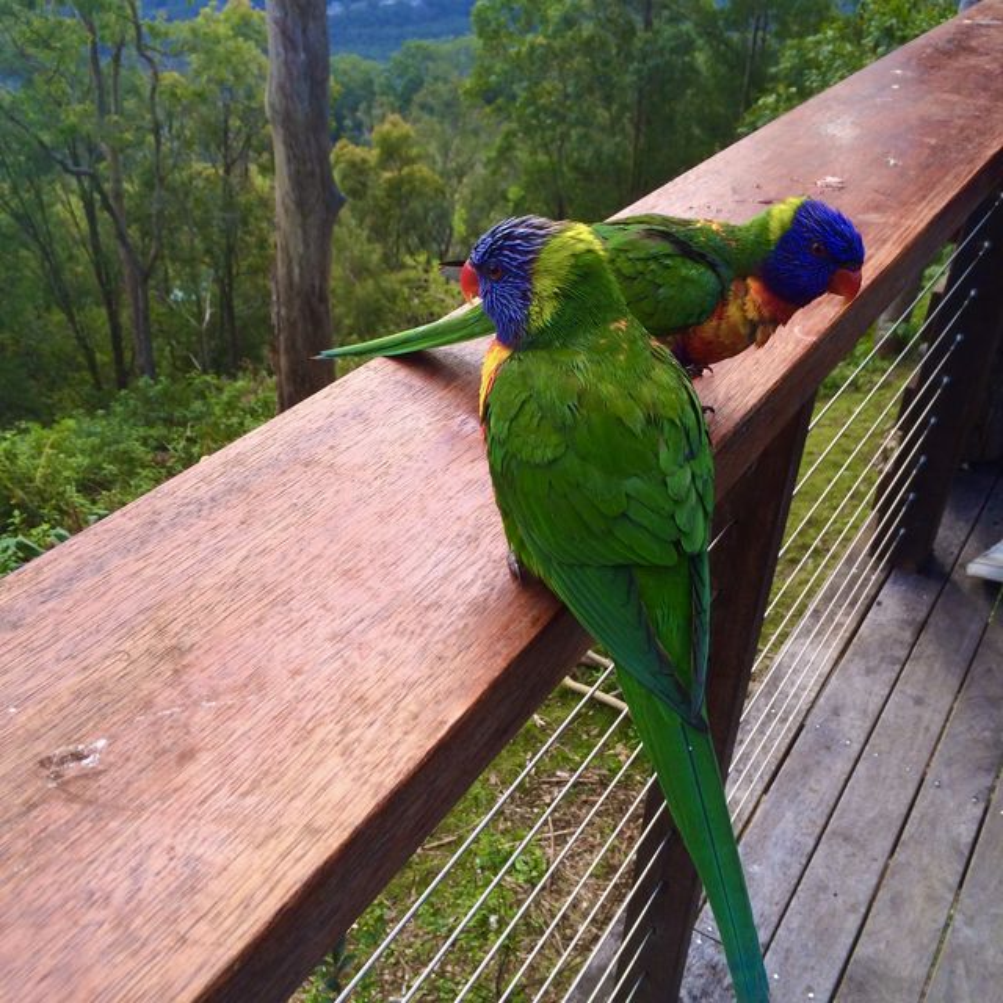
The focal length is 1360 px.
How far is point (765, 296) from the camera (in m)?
0.59
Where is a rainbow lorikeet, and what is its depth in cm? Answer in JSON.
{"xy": [693, 282], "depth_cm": 58.0}
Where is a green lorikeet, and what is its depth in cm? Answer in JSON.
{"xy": [615, 511], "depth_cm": 45.5}
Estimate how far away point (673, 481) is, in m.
0.46
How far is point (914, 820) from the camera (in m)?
0.85
